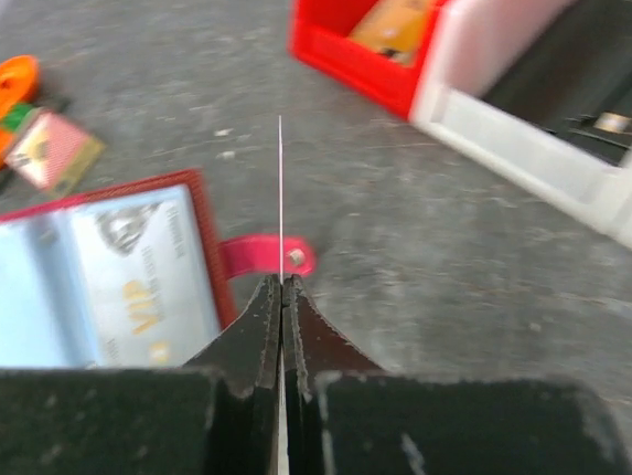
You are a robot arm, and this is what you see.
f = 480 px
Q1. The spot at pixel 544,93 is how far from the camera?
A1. Approximately 28.4 centimeters.

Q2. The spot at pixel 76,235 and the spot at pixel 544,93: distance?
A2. Approximately 26.7 centimeters.

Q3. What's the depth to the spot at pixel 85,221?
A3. Approximately 21.3 centimeters.

